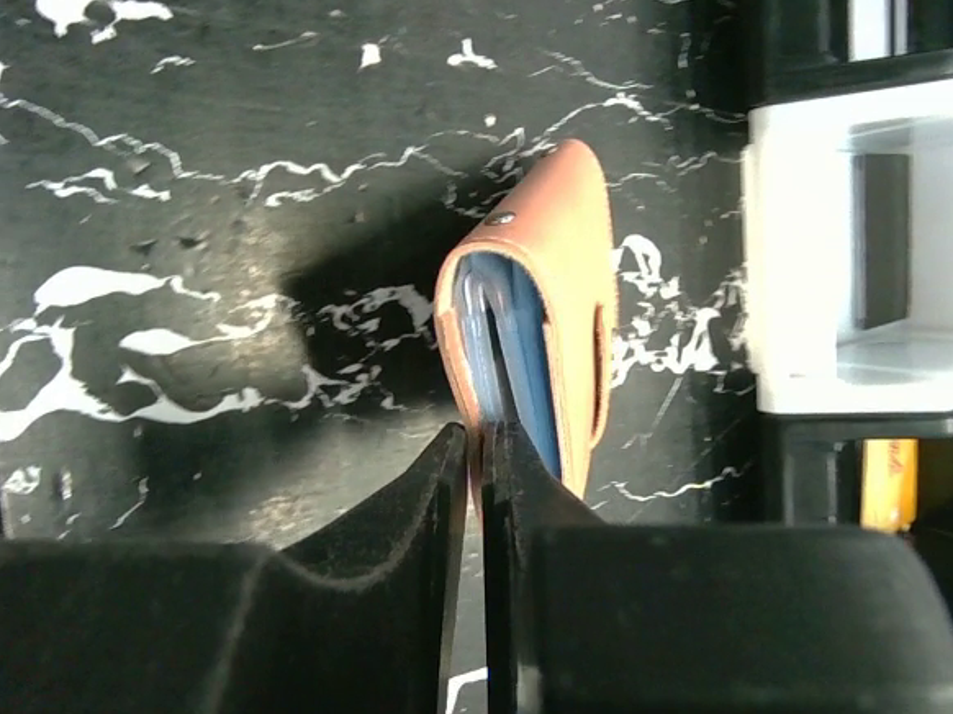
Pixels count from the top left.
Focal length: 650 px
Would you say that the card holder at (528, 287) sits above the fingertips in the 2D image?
yes
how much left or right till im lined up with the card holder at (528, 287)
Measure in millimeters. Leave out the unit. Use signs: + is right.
12
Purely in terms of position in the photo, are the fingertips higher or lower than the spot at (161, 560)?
higher
